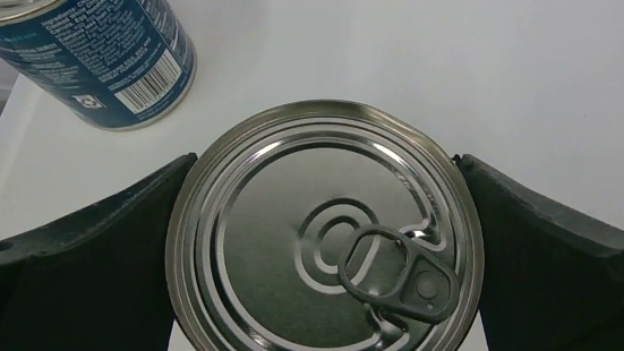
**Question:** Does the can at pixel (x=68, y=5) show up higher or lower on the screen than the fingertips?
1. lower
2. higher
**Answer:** 2

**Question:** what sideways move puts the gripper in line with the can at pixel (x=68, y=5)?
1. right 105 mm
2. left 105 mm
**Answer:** 2

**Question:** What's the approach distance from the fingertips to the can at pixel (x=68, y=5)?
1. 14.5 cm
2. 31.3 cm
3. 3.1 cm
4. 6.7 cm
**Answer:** 4

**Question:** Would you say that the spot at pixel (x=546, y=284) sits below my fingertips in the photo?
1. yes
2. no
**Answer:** 1

